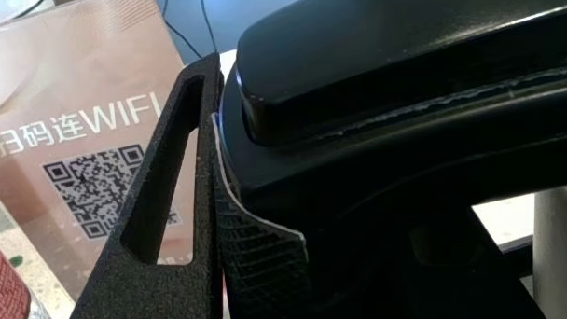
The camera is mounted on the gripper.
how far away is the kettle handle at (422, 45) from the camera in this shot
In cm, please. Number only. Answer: 7.1
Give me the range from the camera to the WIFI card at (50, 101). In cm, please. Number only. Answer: 21.7
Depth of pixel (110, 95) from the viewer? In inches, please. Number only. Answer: 8.5
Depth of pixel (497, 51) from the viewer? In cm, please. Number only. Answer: 7.0
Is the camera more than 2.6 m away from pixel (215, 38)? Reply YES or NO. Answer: NO
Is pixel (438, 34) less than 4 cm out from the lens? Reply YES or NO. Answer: NO
